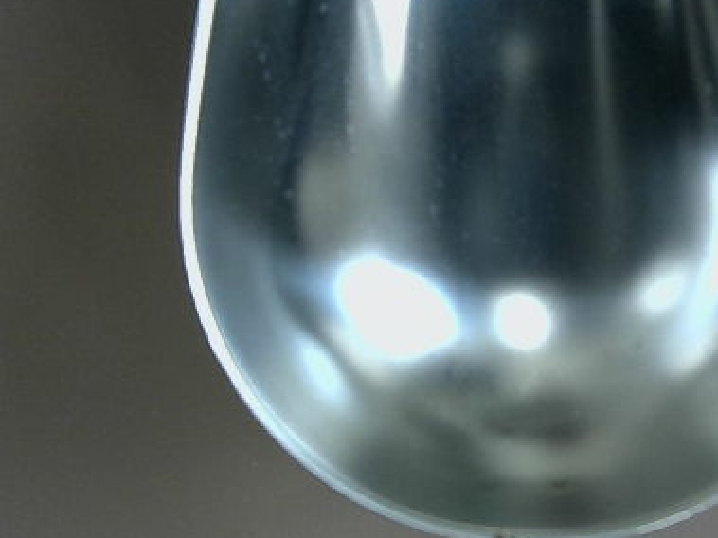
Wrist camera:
**How far into the scene is the point at (31, 35), counting from the camera?
A: 10.7 centimetres
B: 17.9 centimetres**
B

**Give me the range from the camera to the point at (245, 124).
A: 27.3 centimetres
B: 15.1 centimetres
C: 89.3 centimetres
D: 49.4 centimetres**
B

**Depth of the point at (199, 334) from the viewer?
A: 19.5 centimetres
B: 9.2 centimetres
C: 13.4 centimetres**
A

**Can you see whether the point at (476, 156) or the point at (71, 326) is farther from the camera?
A: the point at (71, 326)
B: the point at (476, 156)**
A

